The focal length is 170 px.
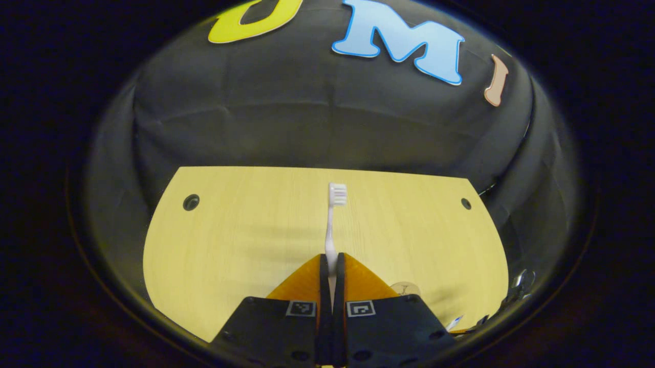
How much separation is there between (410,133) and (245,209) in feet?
1.901

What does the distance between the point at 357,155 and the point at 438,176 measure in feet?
1.197

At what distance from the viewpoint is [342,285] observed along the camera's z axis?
87mm

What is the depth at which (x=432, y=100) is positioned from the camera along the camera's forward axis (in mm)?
388

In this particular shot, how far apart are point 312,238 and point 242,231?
0.161m

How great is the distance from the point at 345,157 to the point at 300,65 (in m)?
0.376

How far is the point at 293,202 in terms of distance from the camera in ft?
1.309

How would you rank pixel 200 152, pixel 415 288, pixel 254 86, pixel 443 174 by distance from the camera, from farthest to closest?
pixel 443 174, pixel 200 152, pixel 254 86, pixel 415 288

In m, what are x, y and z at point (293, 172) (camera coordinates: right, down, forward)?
(-0.102, -0.045, 0.484)

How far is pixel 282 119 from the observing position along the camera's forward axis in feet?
1.458

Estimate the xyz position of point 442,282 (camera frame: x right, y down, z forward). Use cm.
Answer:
(27.8, 26.6, 24.7)

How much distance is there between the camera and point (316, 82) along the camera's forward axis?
1.198 feet

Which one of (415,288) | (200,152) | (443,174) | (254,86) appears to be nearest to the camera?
(415,288)

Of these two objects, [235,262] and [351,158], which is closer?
[235,262]

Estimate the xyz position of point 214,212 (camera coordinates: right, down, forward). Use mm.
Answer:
(-291, 78, 338)

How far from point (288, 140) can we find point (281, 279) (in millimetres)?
444

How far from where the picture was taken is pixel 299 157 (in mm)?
542

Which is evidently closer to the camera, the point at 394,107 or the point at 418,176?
the point at 394,107

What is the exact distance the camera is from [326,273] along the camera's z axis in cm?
10.4

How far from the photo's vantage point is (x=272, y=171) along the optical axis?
1.556 ft

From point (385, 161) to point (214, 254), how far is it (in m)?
0.620

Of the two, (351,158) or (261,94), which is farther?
(351,158)

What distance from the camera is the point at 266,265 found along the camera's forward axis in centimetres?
26.9
